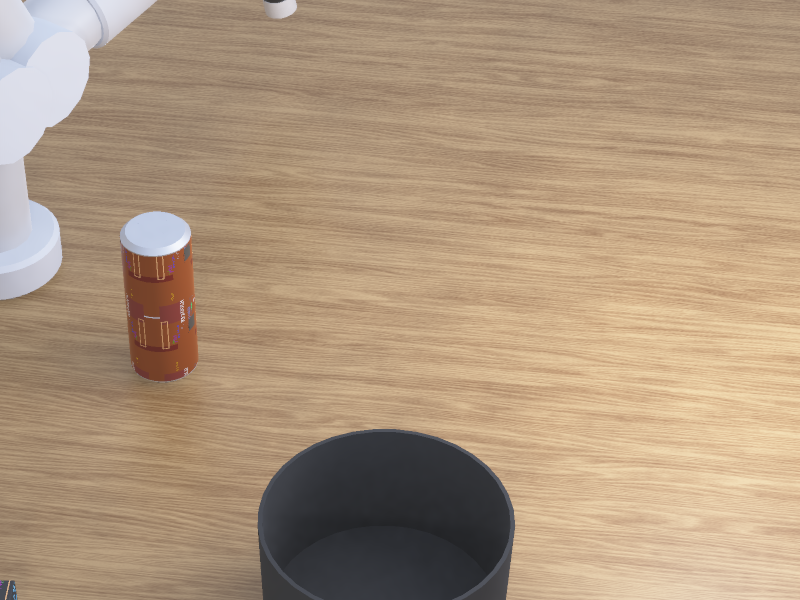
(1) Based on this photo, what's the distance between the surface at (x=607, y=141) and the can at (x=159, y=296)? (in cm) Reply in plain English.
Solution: Straight line: 52 cm.
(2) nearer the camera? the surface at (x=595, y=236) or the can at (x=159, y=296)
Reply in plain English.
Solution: It's the can at (x=159, y=296).
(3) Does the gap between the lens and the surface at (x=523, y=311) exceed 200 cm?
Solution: No
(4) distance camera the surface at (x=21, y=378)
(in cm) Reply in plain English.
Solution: 150 cm or so.
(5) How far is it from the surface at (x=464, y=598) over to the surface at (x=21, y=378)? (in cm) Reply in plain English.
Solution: Looks like 46 cm.
